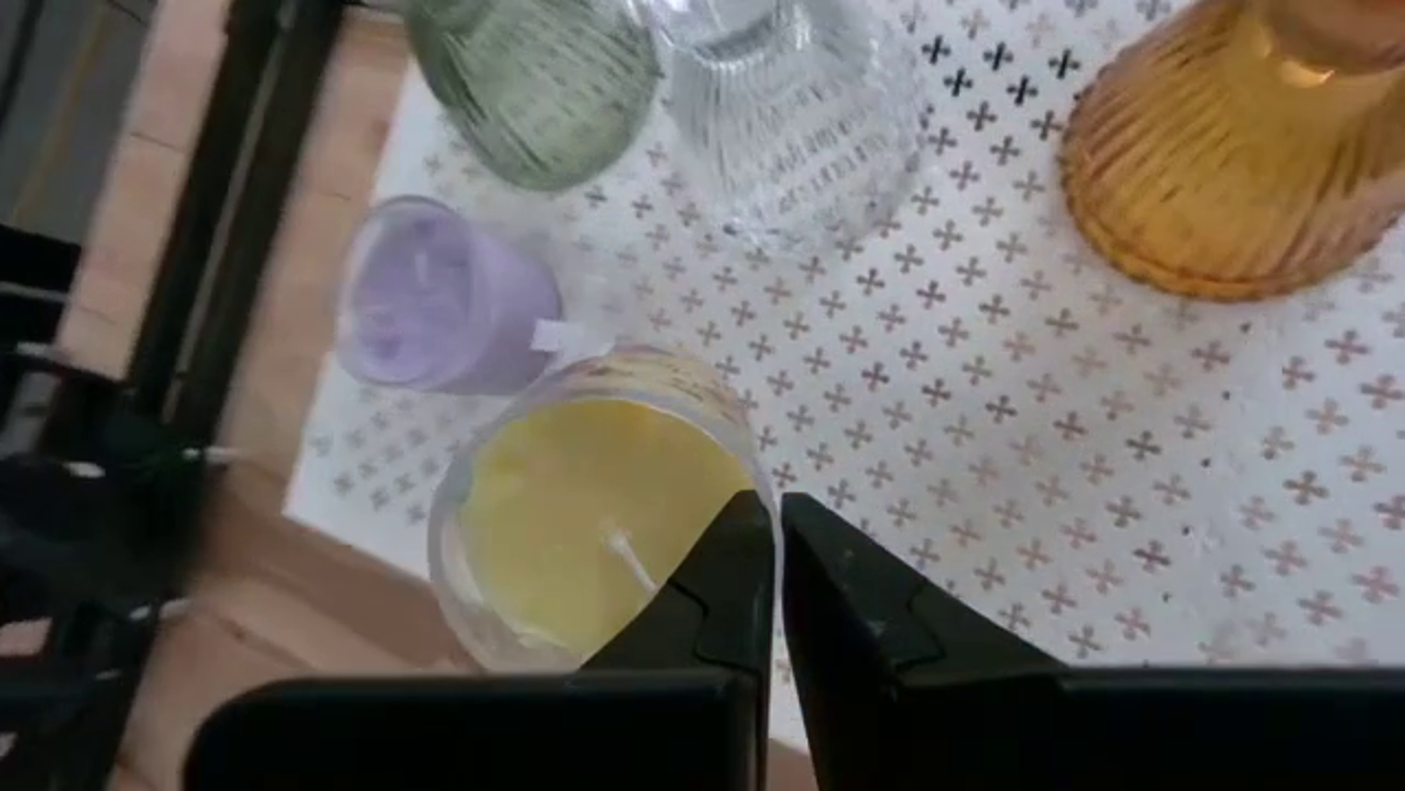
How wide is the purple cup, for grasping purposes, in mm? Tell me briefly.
Maybe 60mm.
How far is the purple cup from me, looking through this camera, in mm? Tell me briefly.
Close to 192mm.
